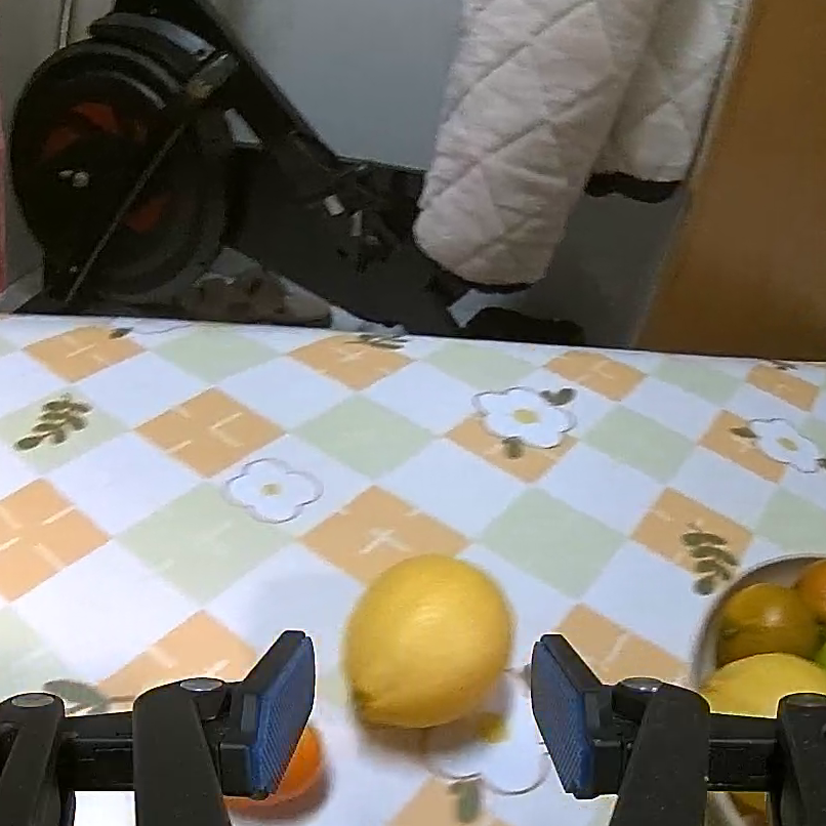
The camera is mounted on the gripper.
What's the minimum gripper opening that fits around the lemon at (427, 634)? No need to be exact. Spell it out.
Five centimetres
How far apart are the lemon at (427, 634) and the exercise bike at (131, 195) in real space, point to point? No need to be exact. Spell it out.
One hundred eight centimetres
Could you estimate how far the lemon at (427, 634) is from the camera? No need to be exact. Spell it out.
Twenty-four centimetres
